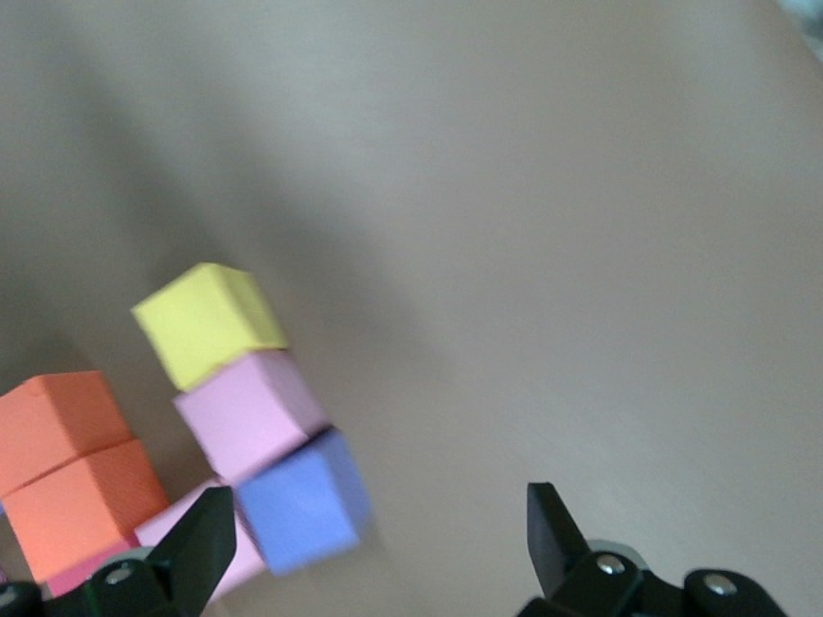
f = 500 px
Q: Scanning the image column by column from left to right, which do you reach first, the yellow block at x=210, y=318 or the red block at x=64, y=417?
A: The red block
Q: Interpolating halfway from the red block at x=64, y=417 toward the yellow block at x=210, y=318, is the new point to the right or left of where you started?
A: Right
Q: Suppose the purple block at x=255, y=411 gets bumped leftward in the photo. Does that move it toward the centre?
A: No
